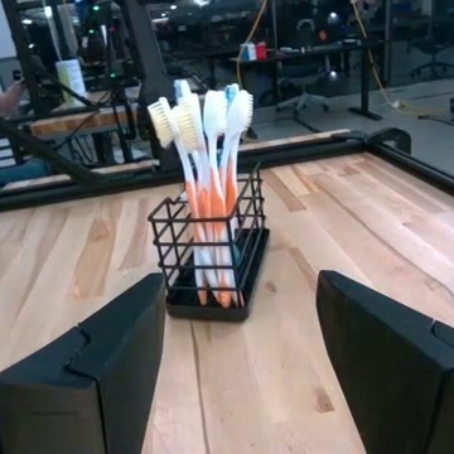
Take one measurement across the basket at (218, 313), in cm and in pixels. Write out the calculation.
Real span ≈ 12.8 cm
Opposite edges: (159, 261), (268, 239)
Span in pixels = √((268 − 159)² + (261 − 239)²) = 111 px
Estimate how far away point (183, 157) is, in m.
0.304
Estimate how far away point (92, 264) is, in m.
0.498
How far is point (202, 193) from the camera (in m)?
0.320
